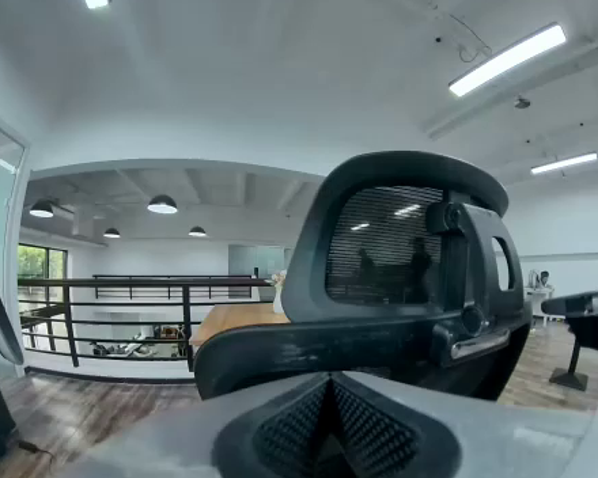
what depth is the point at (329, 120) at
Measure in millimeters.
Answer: Looks like 2356 mm.
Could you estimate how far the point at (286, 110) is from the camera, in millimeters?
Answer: 2221 mm from the camera.
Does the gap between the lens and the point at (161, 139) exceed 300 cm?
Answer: No
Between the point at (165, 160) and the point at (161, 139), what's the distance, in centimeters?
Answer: They're about 24.5 cm apart.
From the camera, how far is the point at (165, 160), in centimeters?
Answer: Its depth is about 185.9 cm.
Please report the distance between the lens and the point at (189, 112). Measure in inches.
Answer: Somewhere near 76.4 in.
